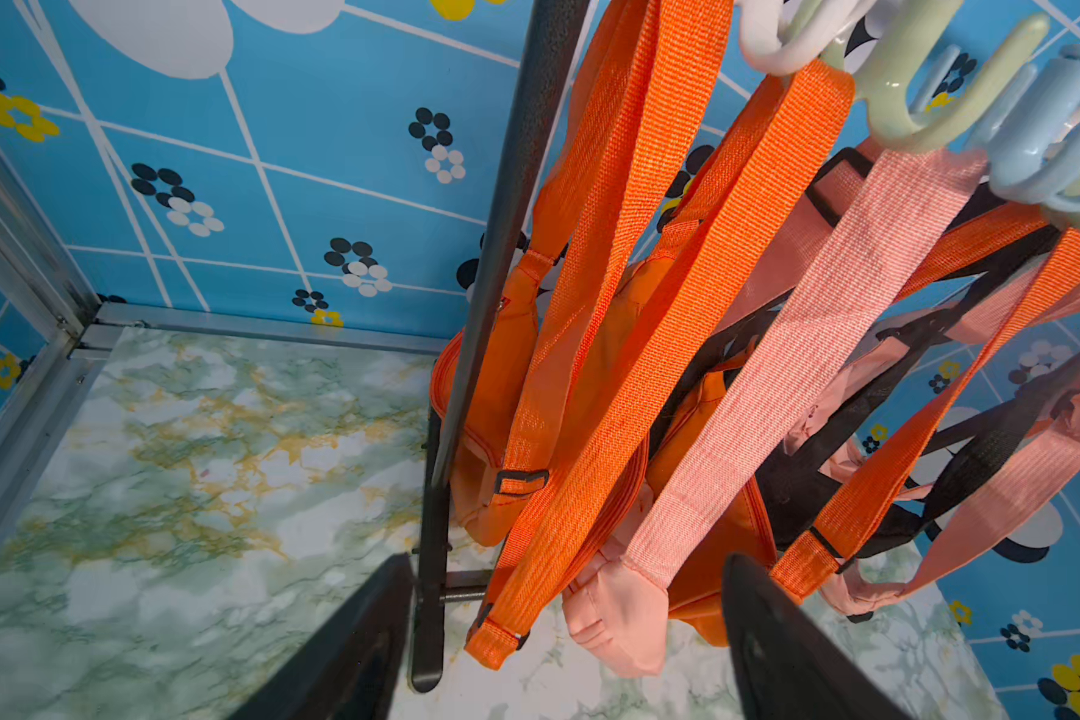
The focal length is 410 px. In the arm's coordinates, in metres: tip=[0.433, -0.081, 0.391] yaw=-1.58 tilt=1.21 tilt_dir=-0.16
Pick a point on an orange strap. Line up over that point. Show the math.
Orange strap: at (650, 316)
Going straight down, the gripper lands at: (406, 682)
Offset right in the image ≈ 0.046 m
Offset up in the image ≈ 0.102 m
Image right, in the arm's axes = (cos(yaw), sin(yaw)) = (cos(-1.58), sin(-1.58)) = (-0.009, -1.000)
Image up, in the arm's axes = (-sin(yaw), cos(yaw)) = (1.000, -0.009)
Move = offset right × image right + offset up × image up = 0.046 × (-0.009, -1.000) + 0.102 × (1.000, -0.009) = (0.102, -0.047) m
Goal = tip + move = (0.433, -0.081) + (0.102, -0.047) = (0.535, -0.128) m
Distance to move = √(0.102² + (-0.047)²) = 0.112 m
Lined up before the move (within 0.02 m)? 0.112 ≥ 0.02, so no
